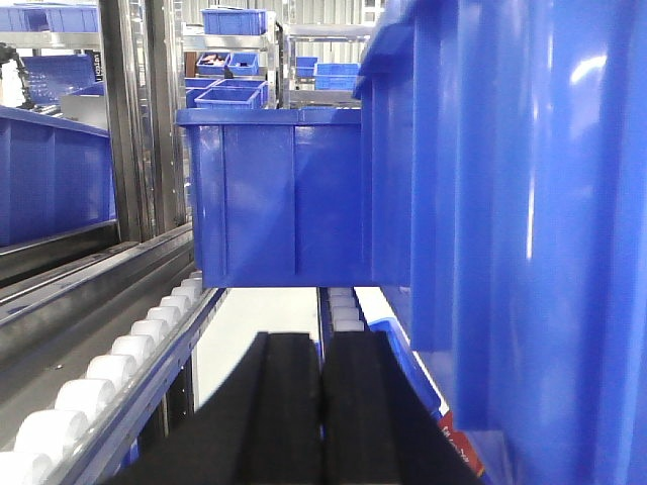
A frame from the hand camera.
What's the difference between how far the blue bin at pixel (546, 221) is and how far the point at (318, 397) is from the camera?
about 0.055m

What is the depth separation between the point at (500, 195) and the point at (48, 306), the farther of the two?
about 0.243m

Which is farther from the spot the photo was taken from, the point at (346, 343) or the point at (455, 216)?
the point at (455, 216)

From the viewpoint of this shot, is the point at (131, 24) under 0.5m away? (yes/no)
no

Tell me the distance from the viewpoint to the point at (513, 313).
about 0.167m

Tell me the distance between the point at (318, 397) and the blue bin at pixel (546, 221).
about 0.092m

